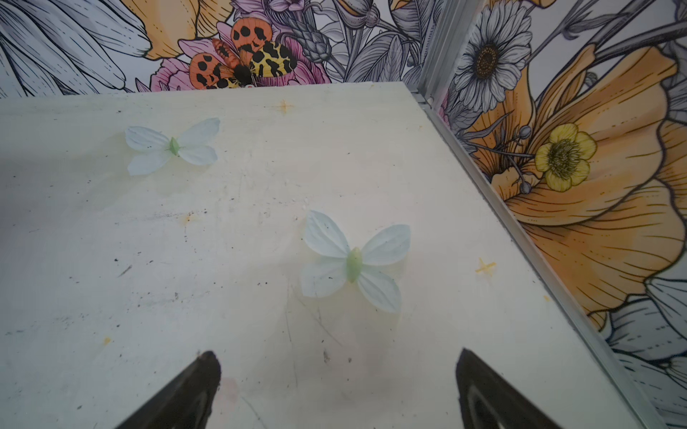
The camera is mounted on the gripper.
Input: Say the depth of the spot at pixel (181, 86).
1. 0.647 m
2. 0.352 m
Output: 2.
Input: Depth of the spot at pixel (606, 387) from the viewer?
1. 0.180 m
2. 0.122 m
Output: 1.
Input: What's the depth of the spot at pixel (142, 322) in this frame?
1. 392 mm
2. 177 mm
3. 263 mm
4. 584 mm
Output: 2.
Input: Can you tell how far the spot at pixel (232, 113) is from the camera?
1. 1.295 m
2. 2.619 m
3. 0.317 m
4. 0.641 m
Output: 3.
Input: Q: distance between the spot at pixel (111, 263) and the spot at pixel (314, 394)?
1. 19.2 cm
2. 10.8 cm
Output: 1.
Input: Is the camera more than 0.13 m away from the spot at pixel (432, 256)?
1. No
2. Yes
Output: 2.
